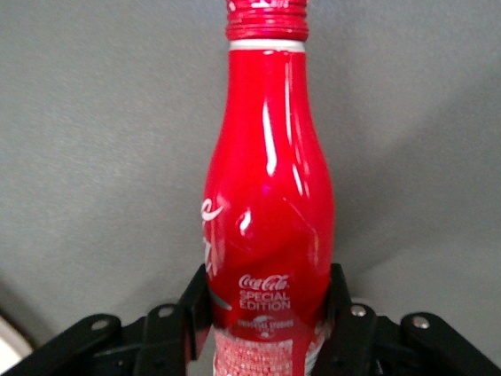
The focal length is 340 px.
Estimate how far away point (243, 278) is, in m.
0.114
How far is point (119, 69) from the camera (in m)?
0.150
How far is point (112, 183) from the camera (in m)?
0.161
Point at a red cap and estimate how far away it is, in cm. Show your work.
Position in the image: (267, 8)
Opposite edges: (228, 9), (305, 10)
Apparent size = √((305 − 228)² + (10 − 9)²) = 77 px
Actual size ≈ 2.4 cm
Distance = focal length × actual size / apparent size = 340 × 2.4 / 77 = 10.6 cm
